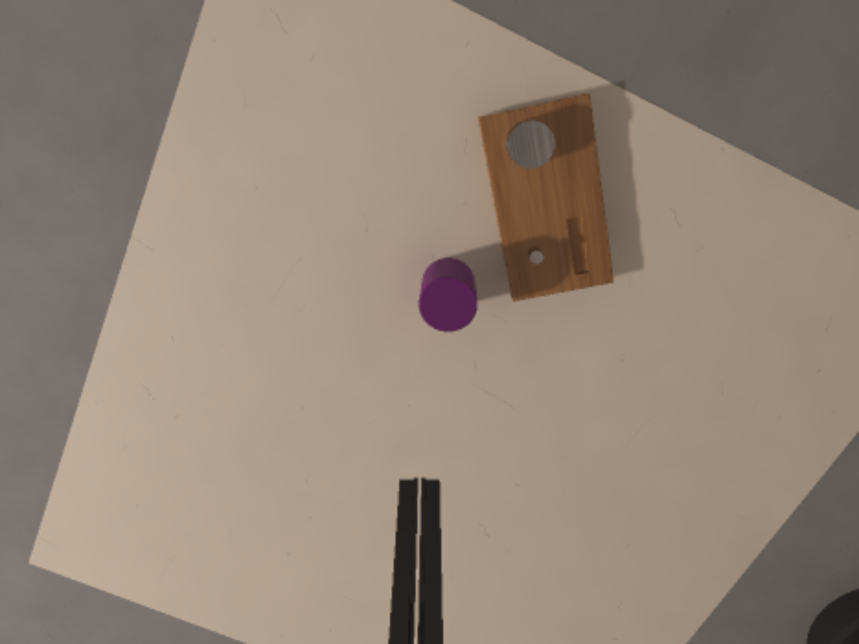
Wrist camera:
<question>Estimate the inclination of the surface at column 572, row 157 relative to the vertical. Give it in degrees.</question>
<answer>90°</answer>
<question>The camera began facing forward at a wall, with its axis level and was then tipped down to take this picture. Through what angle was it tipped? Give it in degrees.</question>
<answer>68°</answer>
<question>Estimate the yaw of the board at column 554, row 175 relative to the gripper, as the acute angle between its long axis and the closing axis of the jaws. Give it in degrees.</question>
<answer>76°</answer>
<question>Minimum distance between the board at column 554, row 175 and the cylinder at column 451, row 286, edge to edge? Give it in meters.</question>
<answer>0.02 m</answer>
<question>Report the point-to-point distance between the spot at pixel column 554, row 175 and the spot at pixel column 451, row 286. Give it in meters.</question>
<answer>0.08 m</answer>
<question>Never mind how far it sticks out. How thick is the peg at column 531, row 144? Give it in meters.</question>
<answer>0.02 m</answer>
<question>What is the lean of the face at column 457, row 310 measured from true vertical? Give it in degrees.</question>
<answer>90°</answer>
